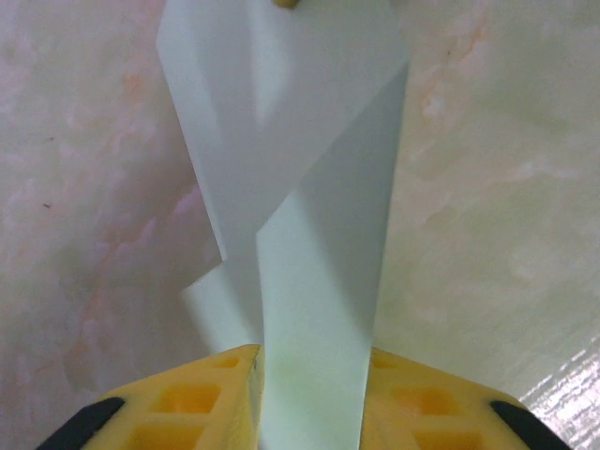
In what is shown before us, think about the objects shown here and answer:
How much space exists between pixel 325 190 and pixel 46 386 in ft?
0.470

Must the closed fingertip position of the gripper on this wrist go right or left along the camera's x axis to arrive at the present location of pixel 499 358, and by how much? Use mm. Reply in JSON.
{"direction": "right", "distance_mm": 56}

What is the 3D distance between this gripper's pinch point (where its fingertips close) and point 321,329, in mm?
24

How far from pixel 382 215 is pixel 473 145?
34 millimetres

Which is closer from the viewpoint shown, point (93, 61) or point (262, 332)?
point (262, 332)

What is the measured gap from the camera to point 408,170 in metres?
0.116

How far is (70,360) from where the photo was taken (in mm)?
150

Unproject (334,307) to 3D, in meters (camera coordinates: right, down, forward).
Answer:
(0.011, 0.026, 0.117)

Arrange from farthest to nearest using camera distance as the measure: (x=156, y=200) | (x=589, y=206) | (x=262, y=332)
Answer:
(x=156, y=200), (x=262, y=332), (x=589, y=206)

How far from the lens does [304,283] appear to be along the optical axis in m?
0.120

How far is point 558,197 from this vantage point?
10.3 cm

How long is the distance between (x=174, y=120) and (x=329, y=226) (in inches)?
3.01

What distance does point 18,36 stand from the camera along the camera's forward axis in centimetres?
17.7

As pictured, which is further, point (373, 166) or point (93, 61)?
point (93, 61)

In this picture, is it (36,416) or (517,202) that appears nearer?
(517,202)

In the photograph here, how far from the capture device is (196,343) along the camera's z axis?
5.25 inches

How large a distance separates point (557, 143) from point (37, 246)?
0.201 metres

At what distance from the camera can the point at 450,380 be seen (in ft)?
0.234

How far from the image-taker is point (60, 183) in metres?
0.160

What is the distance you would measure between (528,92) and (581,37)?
0.79 inches

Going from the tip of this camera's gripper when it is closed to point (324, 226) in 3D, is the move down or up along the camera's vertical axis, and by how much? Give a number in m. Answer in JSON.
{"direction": "up", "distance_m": 0.029}

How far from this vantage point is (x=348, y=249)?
0.117m

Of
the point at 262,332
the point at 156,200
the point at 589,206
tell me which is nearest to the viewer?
the point at 589,206

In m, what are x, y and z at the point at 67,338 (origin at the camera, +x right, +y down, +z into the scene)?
(-0.097, 0.047, 0.152)

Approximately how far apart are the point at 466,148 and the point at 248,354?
86 mm

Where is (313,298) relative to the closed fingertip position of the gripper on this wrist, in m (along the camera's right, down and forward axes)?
(0.003, -0.006, 0.024)

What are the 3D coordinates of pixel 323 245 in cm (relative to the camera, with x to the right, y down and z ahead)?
(0.8, 0.7, 11.9)
